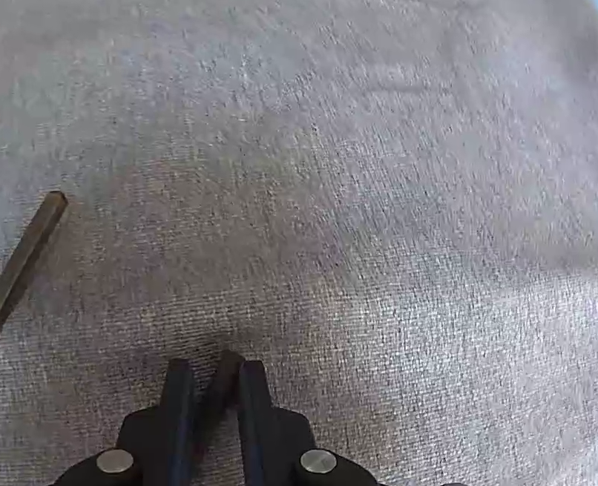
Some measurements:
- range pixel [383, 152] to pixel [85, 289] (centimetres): 11.1
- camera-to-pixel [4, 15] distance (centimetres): 15.9
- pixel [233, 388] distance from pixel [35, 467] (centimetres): 6.1
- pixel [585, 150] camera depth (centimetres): 18.7
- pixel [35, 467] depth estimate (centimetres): 9.9
